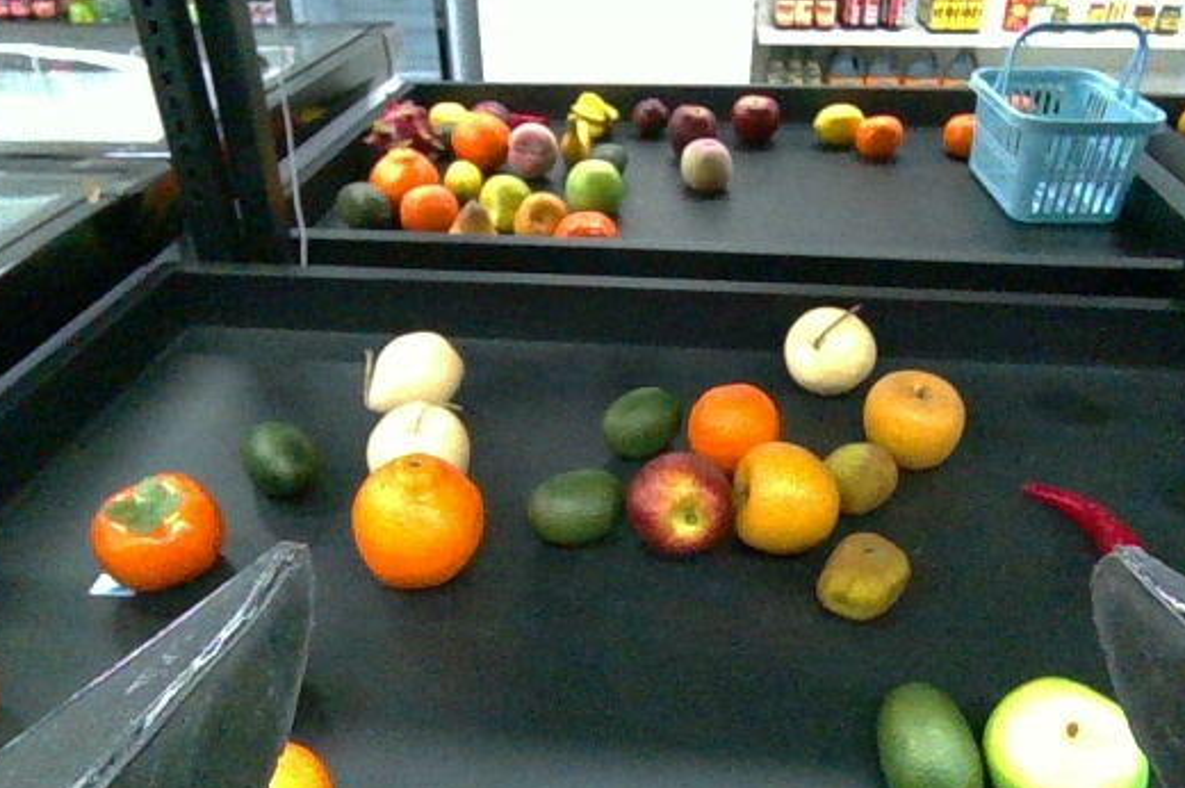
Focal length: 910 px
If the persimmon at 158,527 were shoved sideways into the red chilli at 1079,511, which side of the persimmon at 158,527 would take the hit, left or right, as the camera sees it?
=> Right.
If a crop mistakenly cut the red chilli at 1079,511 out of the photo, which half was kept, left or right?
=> Left.
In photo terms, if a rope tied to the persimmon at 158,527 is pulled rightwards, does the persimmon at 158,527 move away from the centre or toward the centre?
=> Toward the centre.
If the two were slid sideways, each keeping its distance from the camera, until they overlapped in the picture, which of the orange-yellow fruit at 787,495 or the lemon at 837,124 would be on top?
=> The orange-yellow fruit.
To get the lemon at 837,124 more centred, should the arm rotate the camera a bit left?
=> No.
